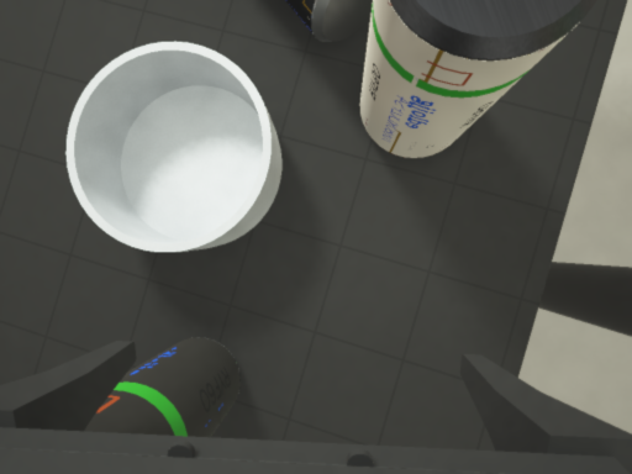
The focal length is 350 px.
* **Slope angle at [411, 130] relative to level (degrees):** 90
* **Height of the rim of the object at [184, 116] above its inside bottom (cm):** 4
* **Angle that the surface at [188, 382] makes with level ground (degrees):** 90
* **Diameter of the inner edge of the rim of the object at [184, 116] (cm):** 10
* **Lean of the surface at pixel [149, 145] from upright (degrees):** 90
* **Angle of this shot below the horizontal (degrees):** 85
